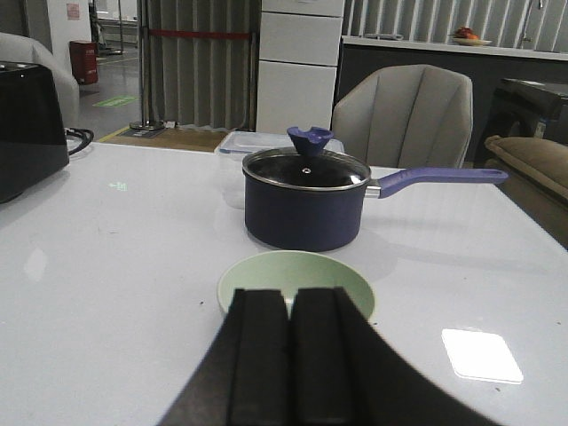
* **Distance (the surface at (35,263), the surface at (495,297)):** 51.4 centimetres.
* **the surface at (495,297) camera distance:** 49.1 centimetres.
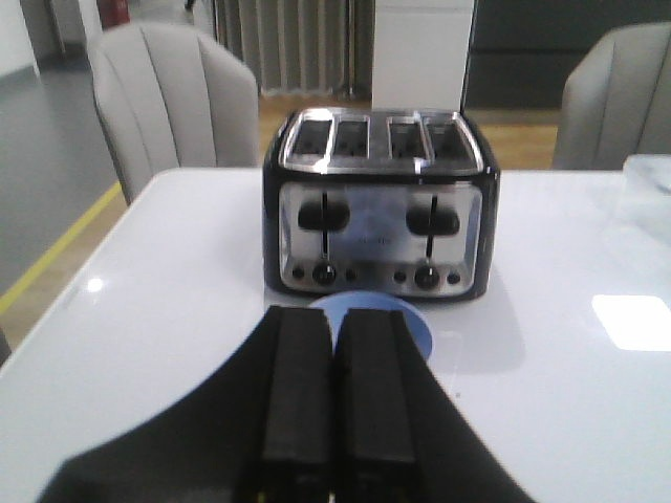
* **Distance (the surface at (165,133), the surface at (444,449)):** 165.0 centimetres.
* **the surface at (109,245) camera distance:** 73.2 centimetres.
